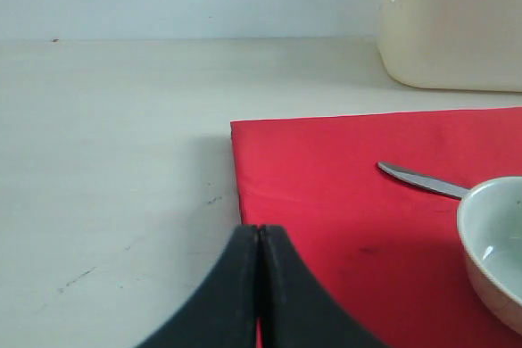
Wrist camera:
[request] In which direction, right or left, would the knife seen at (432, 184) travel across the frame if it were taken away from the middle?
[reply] right
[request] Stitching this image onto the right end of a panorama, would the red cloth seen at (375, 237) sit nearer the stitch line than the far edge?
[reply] no
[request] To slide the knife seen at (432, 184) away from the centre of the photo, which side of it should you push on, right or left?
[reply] left
